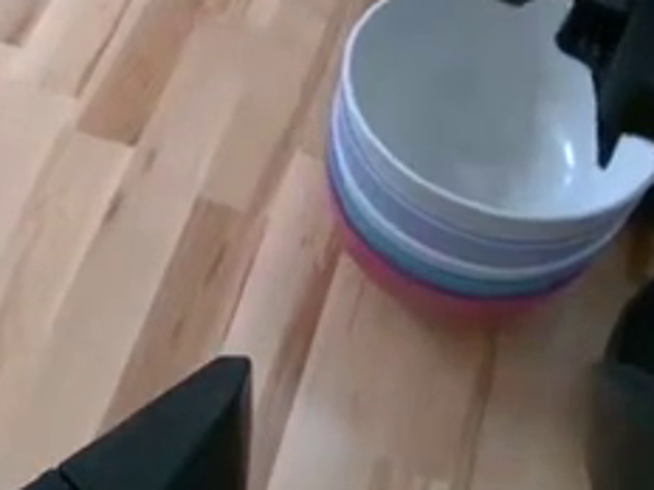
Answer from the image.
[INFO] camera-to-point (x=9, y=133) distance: 533 millimetres
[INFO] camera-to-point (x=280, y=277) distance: 511 millimetres
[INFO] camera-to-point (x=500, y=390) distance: 496 millimetres
